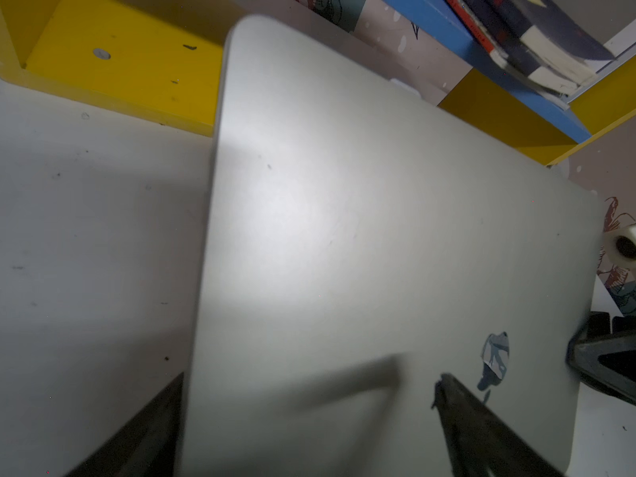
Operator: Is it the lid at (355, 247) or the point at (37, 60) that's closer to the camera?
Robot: The lid at (355, 247)
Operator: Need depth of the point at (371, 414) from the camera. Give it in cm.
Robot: 10 cm
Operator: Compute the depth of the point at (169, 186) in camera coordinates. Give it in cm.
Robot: 18 cm
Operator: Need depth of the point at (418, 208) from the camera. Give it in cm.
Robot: 10 cm
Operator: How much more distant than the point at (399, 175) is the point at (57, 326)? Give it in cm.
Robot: 3 cm
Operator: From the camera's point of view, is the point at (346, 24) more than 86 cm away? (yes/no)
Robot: No
